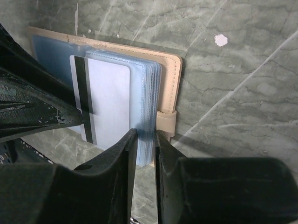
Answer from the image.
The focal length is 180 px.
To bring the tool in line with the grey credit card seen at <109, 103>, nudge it left.
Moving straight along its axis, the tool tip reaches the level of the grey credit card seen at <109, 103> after 0.6 inches.
